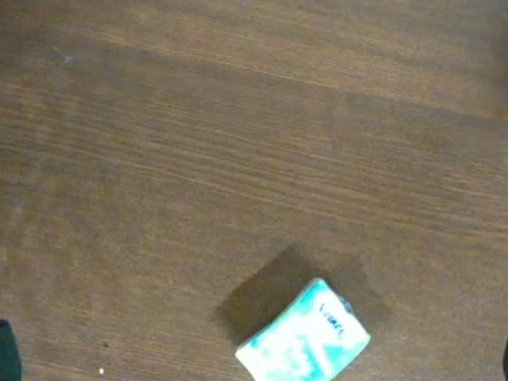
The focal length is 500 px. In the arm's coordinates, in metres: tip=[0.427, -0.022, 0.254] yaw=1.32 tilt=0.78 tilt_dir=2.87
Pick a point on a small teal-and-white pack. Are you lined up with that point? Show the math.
Small teal-and-white pack: pixel (311, 343)
Going straight down, the gripper lands at: (254, 339)
Error right in the picture ≈ 0.037 m
Error up in the picture ≈ -0.003 m
Picture right, in the arm's axes = (cos(yaw), sin(yaw)) = (cos(1.32), sin(1.32)) = (0.248, 0.969)
Picture up, in the arm's axes = (-sin(yaw), cos(yaw)) = (-0.969, 0.248)
Move = error right · picture right + error up · picture up = 0.037 · (0.248, 0.969) + (-0.003) · (-0.969, 0.248) = (0.012, 0.035) m
Goal = tip + move = (0.427, -0.022) + (0.012, 0.035) = (0.439, 0.013) m
Length of the move = √(0.012² + 0.035²) = 0.037 m
Lined up (within 0.02 m)? 0.037 ≥ 0.02, so no
